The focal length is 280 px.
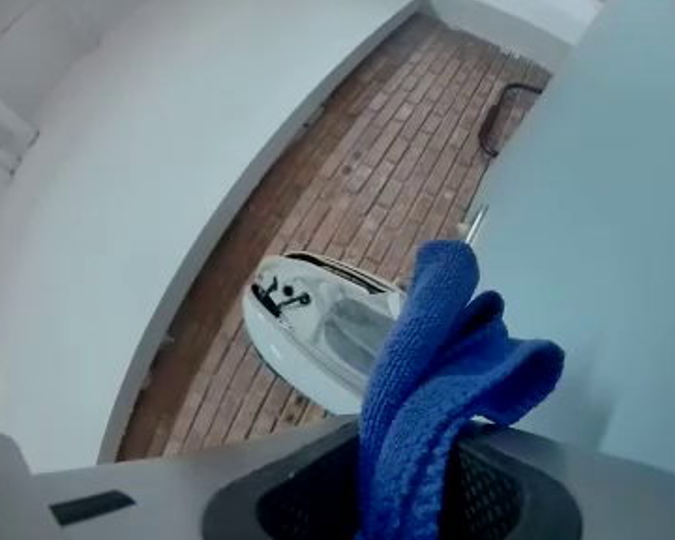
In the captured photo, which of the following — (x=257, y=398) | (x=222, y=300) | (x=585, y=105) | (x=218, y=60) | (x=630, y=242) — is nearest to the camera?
(x=630, y=242)

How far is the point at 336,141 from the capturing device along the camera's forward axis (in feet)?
3.347

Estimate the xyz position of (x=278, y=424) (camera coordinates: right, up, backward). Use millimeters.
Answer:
(-189, -455, -793)

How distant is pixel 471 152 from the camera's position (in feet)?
3.151

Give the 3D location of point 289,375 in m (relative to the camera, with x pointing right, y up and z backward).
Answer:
(-0.098, -0.205, -0.544)

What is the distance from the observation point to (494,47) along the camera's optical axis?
44.57 inches

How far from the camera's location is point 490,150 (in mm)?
916

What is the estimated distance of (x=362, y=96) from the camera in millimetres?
1072

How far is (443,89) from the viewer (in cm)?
106.2

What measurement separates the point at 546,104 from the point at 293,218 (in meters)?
0.788

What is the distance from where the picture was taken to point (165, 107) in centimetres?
99.9

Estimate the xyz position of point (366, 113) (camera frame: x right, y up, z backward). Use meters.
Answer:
(0.096, 0.620, -1.047)

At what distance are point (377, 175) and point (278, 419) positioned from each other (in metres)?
0.854

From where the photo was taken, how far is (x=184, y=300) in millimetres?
917

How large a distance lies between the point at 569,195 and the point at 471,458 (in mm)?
278

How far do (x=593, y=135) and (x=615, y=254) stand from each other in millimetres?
183

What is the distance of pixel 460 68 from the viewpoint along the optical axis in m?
1.094

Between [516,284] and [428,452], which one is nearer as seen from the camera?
[428,452]

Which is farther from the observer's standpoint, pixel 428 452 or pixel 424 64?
pixel 424 64

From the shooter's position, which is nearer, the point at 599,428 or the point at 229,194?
the point at 599,428

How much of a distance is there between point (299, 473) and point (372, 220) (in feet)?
2.933

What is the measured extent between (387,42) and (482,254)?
129.1 cm

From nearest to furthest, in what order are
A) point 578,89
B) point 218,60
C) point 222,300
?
point 578,89, point 222,300, point 218,60
